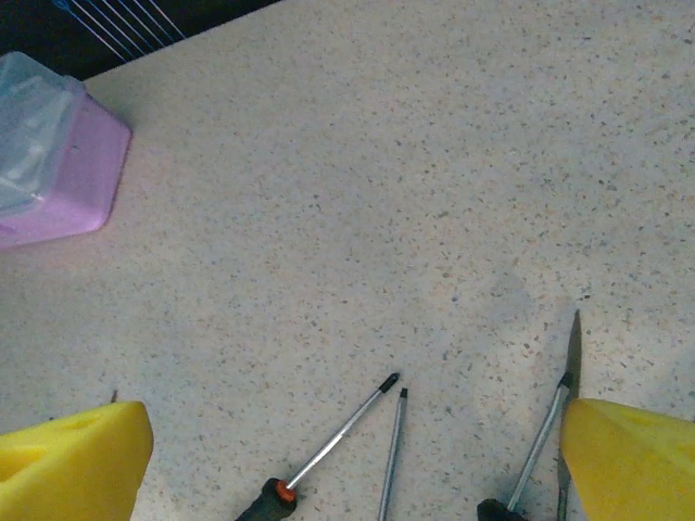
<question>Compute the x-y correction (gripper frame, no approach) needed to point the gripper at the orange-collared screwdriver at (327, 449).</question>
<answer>Left: 1.6 cm and down: 15.2 cm.</answer>
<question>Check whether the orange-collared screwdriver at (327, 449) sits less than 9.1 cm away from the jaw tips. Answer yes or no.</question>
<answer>No.</answer>
